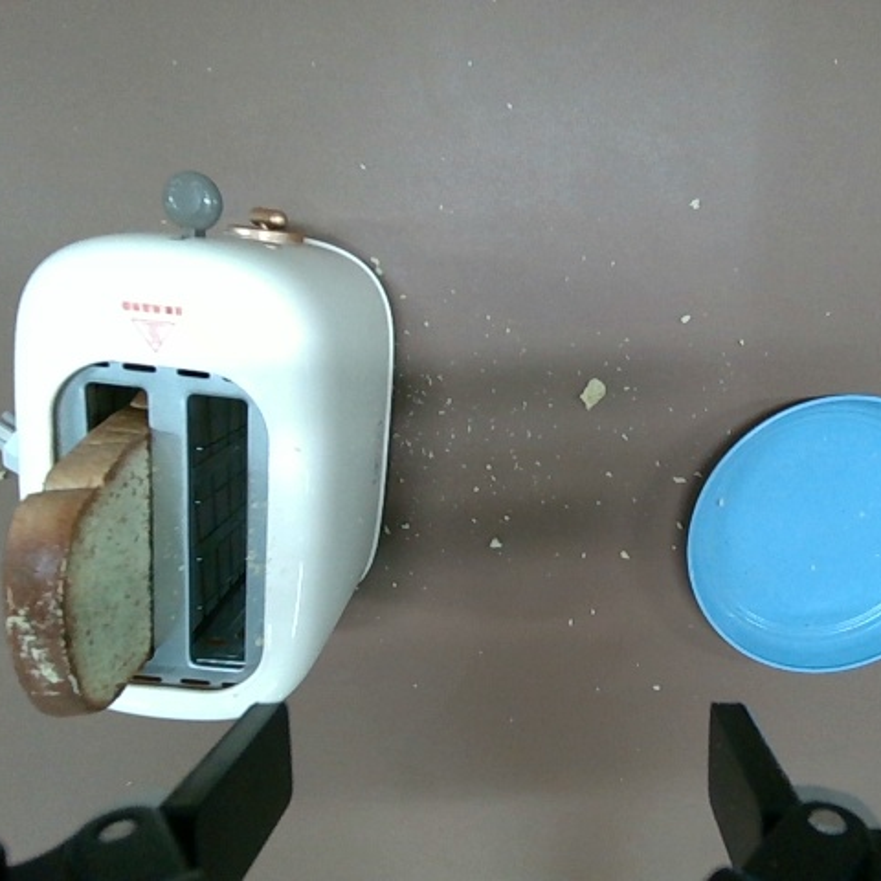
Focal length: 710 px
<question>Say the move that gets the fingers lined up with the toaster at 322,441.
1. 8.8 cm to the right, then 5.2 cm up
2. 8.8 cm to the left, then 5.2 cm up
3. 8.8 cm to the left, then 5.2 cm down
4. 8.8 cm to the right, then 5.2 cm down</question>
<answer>2.</answer>
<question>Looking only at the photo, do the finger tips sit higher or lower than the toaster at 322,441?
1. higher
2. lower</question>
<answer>2.</answer>
